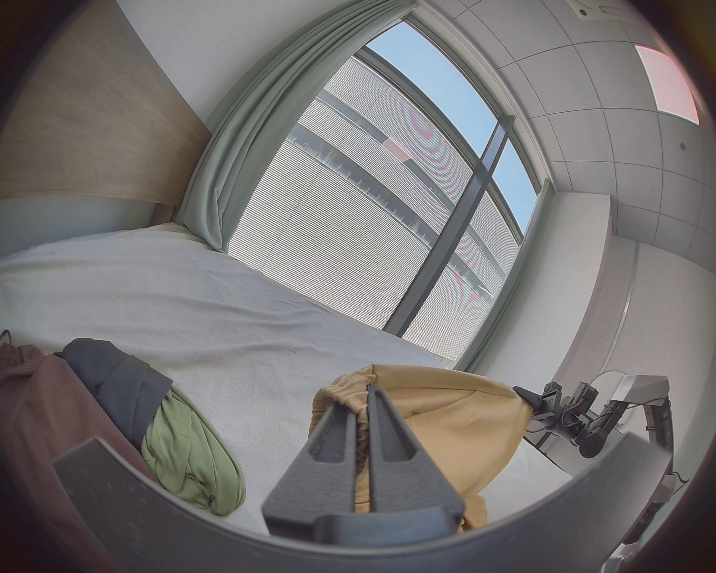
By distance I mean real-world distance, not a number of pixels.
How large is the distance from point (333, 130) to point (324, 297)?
1.07m

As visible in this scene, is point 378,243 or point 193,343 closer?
point 193,343

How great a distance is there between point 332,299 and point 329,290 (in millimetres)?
70

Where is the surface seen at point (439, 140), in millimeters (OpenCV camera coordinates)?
(657, -1182, 1248)

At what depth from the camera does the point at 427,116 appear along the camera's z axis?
1.15 m

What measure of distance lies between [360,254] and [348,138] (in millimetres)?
763

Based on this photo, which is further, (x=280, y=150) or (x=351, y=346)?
(x=280, y=150)

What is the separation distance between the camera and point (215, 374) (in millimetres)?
264

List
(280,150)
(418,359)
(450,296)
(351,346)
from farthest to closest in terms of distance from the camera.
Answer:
(450,296) > (418,359) > (280,150) > (351,346)

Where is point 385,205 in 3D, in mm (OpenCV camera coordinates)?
(192, -560, 1255)

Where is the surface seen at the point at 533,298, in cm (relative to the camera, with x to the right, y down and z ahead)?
(186.1, 11.6, 160.8)

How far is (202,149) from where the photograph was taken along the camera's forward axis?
61.7cm

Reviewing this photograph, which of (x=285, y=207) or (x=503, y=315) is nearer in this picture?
(x=285, y=207)

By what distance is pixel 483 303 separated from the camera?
71.52 inches

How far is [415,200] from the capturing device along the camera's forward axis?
1.34 meters

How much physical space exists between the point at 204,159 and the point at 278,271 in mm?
713

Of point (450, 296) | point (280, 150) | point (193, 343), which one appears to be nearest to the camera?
point (193, 343)

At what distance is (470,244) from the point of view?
154.4cm

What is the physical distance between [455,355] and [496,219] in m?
1.47

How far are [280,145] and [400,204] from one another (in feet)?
2.82

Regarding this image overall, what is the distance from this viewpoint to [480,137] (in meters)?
1.35

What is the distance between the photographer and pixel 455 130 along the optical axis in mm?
1209

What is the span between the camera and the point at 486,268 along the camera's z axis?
1703 mm
